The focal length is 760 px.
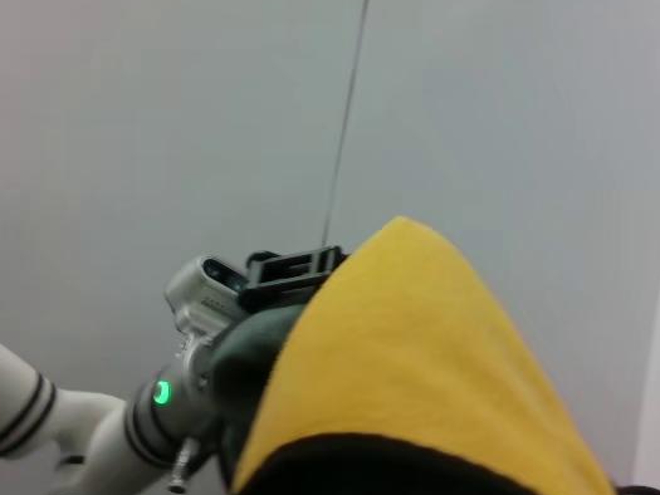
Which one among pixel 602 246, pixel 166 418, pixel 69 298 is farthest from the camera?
pixel 602 246

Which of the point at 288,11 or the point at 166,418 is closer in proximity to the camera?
the point at 166,418

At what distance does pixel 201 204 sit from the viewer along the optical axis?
2.578 ft

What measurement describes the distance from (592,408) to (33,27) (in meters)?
0.727

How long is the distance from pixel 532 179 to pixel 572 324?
6.84 inches

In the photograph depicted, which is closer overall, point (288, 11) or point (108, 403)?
point (108, 403)

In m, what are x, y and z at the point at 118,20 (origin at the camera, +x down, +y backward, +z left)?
(-0.233, -0.794, 0.216)

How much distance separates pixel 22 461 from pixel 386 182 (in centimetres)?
45.4

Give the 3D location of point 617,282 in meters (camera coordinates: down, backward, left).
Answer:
(0.041, -0.890, -0.338)

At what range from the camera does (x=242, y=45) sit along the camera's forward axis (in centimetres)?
81.5

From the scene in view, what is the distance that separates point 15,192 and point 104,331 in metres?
0.160

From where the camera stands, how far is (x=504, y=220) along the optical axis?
0.858 metres

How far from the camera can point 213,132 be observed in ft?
2.616

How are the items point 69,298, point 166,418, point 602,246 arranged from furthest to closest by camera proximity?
point 602,246 → point 69,298 → point 166,418

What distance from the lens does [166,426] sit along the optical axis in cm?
48.5

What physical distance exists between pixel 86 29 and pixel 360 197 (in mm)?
327

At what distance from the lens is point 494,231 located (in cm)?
85.3

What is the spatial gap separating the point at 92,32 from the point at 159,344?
1.065 ft

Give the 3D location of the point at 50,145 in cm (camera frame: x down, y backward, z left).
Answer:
(-10.1, -76.7, 27.5)

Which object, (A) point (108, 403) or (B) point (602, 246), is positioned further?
(B) point (602, 246)

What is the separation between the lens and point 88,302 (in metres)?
0.755

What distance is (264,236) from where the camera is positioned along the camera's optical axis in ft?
2.606

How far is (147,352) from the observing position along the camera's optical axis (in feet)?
2.493
